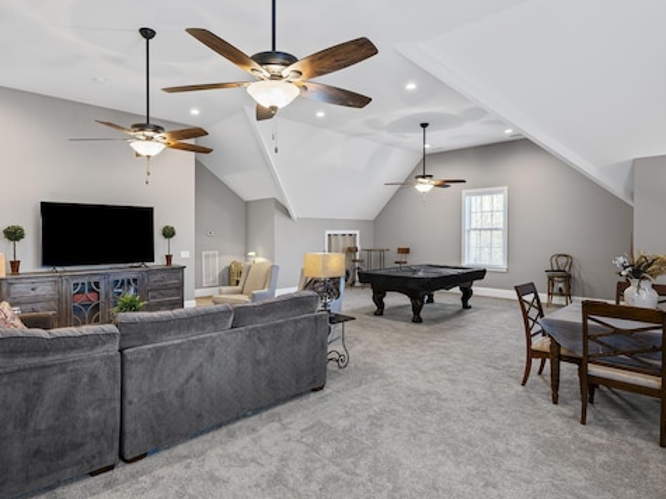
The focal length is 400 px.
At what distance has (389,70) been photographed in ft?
15.7

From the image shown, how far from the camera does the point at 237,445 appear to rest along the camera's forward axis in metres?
2.62

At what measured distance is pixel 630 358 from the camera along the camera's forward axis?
307 centimetres

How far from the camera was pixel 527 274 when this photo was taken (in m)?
8.68

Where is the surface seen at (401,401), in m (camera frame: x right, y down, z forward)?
(0.55, 1.26, 3.44)

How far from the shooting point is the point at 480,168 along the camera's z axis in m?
9.20

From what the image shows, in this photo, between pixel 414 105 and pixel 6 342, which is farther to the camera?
pixel 414 105

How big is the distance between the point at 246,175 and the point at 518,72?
541cm

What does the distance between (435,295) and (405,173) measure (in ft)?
10.3

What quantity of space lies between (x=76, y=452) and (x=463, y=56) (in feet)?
15.7

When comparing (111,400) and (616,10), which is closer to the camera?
(111,400)

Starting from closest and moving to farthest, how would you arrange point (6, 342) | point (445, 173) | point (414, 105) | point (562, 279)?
point (6, 342)
point (414, 105)
point (562, 279)
point (445, 173)

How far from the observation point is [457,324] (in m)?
6.33

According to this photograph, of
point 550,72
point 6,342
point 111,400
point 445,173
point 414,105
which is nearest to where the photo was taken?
point 6,342

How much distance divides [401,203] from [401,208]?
11 cm

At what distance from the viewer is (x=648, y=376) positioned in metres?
2.92

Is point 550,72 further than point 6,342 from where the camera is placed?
Yes

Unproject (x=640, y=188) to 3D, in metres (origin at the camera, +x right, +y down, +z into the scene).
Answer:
(4.04, -0.82, 5.77)

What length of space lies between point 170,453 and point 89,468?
0.47m

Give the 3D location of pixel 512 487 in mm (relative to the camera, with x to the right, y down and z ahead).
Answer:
(974, 1311, 2373)

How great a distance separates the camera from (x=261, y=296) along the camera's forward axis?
17.7 feet

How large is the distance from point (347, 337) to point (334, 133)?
3.98 meters

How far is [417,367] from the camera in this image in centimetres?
430
